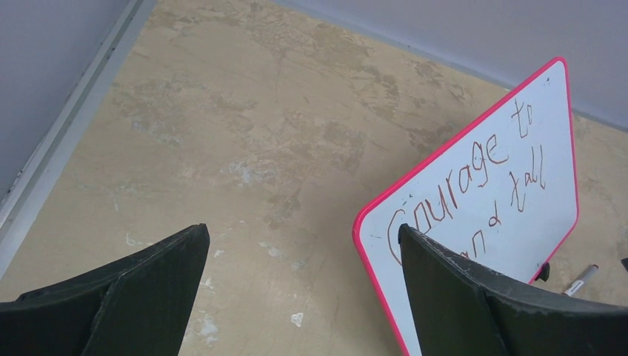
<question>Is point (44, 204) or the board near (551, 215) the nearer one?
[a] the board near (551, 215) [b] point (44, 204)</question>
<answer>b</answer>
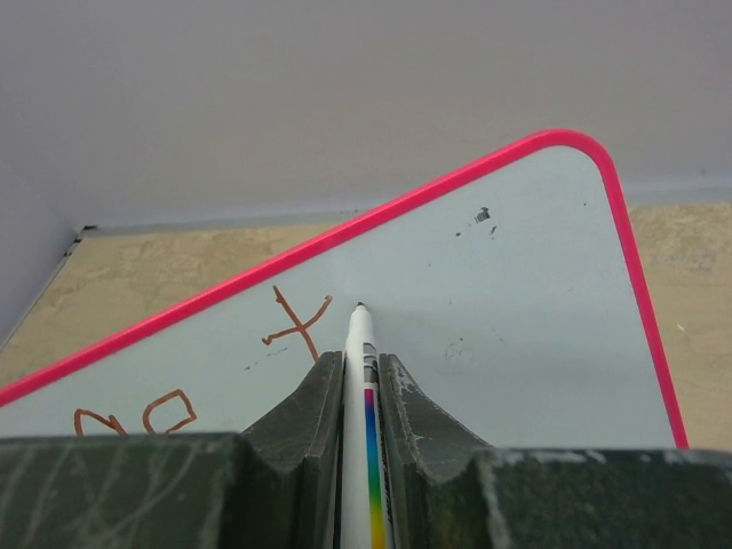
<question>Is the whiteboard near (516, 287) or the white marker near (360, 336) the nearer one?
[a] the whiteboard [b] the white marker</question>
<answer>b</answer>
